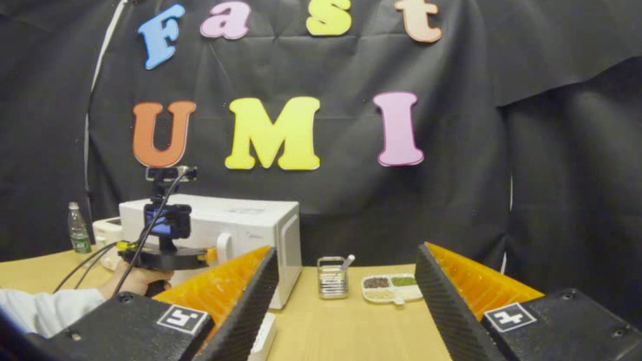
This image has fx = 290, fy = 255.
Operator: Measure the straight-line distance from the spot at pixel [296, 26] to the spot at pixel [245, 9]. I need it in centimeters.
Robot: 27.5 cm
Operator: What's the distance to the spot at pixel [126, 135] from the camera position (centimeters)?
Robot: 93.1 cm
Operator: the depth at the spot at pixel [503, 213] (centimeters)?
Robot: 90.8 cm
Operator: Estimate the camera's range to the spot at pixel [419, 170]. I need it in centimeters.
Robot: 95.5 cm
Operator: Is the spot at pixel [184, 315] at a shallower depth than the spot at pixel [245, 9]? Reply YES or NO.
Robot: YES
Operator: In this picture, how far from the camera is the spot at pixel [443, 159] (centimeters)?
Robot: 94.6 cm
